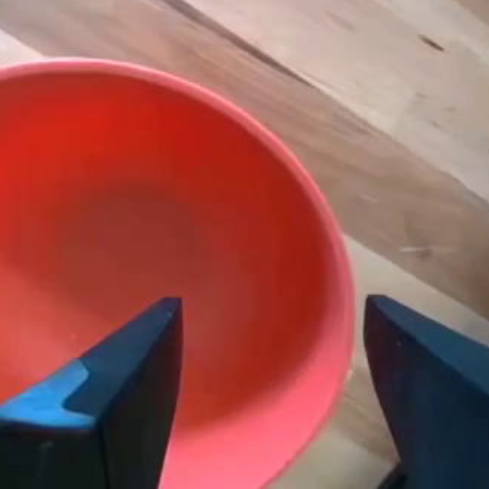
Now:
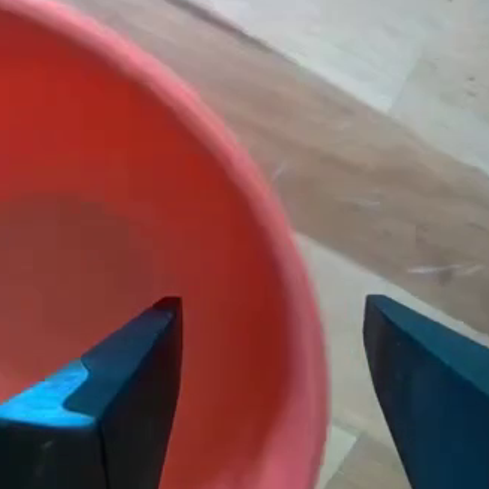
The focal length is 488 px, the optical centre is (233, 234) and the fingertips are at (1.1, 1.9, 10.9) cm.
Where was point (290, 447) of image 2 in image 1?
[314, 384]
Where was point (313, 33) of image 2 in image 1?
[340, 73]
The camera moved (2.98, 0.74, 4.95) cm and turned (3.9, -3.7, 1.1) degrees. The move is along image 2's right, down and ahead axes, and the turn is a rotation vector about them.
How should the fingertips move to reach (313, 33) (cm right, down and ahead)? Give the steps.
Same point in image 1: (340, 73)
Lens distortion: small
Without the rotation = (340, 73) rotated by (-3.9, 3.7, -1.1) degrees = (368, 105)
Shift in y = 105 - 33 = 72 px
Pixels from centre = 105 - 234 = -129 px
Depth = (focal length * move down - pixels from centre * move ahead) / shift = (488 * 0.74 - (-129) * 4.95) / 72 = (361.12 - (-638.55)) / 72 = 999.67 / 72 = 13.9 cm
Right of the camera = (x - centre x) * depth / focal length = (313 - 233) * 13.9 / 488 = 2.3 cm
Down from the camera = (y - centre y) * depth / focal length = (33 - 234) * 13.9 / 488 = -5.7 cm
Offset = (right, down, depth) - fingertips = (2.3, -5.7, 13.9) - (1.1, 1.9, 10.9) = (1.2, -7.6, 3.0) cm
Between the fingers? no
